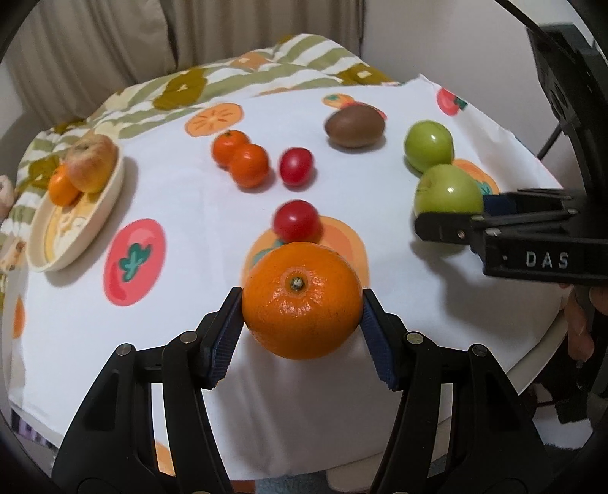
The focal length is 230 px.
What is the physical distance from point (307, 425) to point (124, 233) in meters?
0.222

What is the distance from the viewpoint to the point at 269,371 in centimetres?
12.2

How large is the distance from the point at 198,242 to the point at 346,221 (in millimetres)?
118

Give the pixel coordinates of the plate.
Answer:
(42, 243)

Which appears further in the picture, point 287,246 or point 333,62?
point 333,62

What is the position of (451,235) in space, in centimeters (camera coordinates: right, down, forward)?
(8.6, 0.2, 11.7)

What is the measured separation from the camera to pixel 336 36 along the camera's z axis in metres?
1.008

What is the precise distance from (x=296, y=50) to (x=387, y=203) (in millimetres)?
1003

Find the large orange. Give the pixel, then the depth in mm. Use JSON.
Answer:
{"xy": [302, 300], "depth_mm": 88}

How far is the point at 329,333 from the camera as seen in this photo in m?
0.088

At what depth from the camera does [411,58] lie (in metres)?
0.743

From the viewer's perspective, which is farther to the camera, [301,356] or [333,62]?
[333,62]

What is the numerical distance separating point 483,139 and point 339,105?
0.639 ft

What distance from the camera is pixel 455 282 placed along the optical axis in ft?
0.484

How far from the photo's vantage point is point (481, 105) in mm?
528

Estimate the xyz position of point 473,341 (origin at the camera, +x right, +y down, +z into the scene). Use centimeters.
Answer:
(12.2, 7.9, 12.1)

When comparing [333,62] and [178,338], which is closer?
[178,338]

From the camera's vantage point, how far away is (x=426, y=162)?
0.605 ft

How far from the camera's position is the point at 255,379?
0.391 ft
